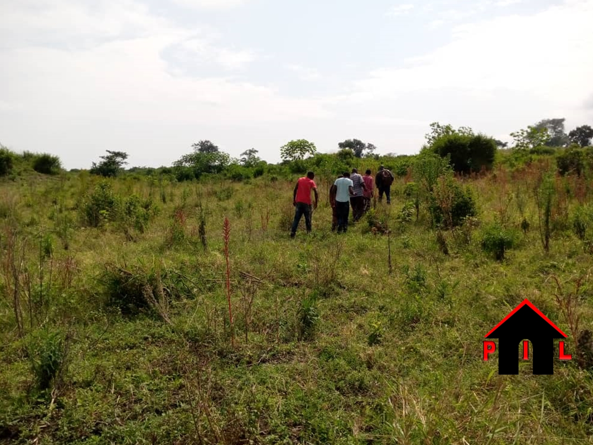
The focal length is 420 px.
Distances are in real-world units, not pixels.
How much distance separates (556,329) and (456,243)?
5.12 meters

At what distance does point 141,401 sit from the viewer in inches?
134

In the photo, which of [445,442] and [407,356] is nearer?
[445,442]

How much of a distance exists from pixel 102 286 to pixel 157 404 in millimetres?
2811

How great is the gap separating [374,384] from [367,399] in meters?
0.23

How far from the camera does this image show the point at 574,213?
7927 mm

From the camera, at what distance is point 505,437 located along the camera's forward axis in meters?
2.70

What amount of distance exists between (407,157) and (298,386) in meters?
22.2

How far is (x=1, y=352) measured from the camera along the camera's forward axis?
414cm

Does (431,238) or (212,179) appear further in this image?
(212,179)

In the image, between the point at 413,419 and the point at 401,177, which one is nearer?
the point at 413,419

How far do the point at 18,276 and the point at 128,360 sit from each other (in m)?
1.70

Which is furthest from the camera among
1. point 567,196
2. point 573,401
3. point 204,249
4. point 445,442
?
point 567,196

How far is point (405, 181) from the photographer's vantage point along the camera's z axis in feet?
53.8

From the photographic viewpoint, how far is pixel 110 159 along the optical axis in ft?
73.9

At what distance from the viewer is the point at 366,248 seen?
814 centimetres

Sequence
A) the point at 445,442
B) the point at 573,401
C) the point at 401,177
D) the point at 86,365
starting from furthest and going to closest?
the point at 401,177 → the point at 86,365 → the point at 573,401 → the point at 445,442

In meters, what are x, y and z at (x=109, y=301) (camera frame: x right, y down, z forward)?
(-2.36, 0.99, 5.34)

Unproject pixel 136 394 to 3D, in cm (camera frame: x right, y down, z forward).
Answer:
(-131, 140, 347)

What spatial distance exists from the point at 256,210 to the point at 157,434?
34.8 ft

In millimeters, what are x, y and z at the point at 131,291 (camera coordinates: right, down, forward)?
(-2100, 884, 5385)

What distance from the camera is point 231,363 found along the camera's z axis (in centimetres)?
397

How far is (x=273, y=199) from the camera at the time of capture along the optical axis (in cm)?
1489
